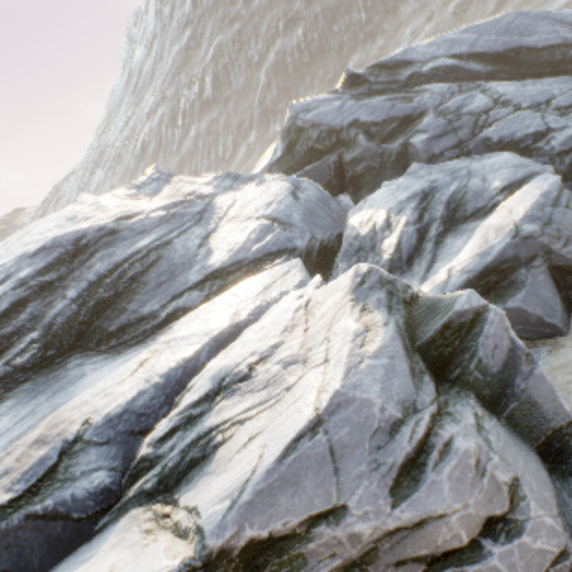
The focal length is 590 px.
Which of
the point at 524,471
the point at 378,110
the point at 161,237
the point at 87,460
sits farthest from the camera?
the point at 378,110

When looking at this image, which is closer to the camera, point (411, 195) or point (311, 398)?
point (311, 398)

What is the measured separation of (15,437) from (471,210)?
10967mm

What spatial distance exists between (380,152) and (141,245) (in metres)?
9.24

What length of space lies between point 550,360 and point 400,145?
10.9 m

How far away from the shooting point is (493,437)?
6431mm

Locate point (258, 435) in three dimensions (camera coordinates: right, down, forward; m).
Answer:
(-0.31, 1.69, 6.86)

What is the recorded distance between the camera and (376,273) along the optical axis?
8415mm

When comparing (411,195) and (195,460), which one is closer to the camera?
(195,460)

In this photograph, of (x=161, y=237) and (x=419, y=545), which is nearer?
(x=419, y=545)

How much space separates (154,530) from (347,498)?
9.44 feet

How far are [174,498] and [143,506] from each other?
2.48 feet

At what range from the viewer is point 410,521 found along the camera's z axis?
5.49 meters

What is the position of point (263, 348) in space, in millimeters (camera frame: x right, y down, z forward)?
(-304, 852, 8289)

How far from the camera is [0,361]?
44.5 ft

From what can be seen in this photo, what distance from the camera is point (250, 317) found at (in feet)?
36.0

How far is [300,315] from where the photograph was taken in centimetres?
854

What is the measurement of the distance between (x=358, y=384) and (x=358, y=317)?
135cm

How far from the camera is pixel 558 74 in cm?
2083

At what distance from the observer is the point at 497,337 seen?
7849 millimetres

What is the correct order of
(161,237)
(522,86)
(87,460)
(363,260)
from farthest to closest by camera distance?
(522,86)
(161,237)
(363,260)
(87,460)

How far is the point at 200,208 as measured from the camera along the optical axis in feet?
57.8

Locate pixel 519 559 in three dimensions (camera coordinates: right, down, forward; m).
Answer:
(2.19, 2.55, 5.65)
